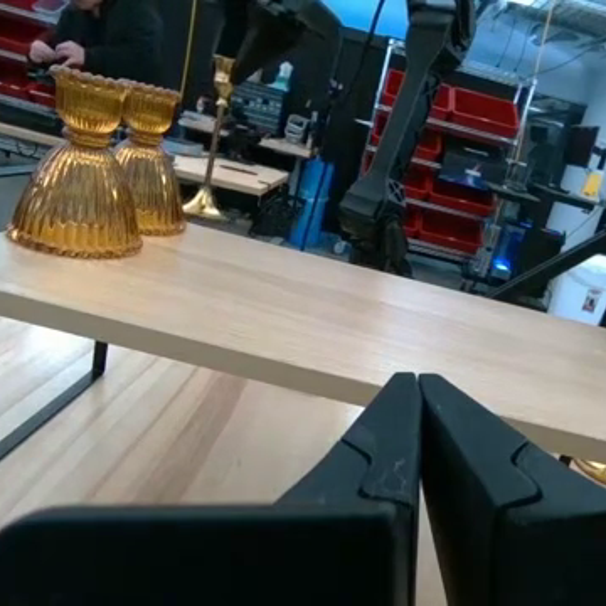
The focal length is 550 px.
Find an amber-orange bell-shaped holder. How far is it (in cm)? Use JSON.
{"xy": [74, 216], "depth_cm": 28.5}
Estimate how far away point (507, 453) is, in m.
0.07
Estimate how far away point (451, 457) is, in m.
0.08
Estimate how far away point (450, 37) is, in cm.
68.0
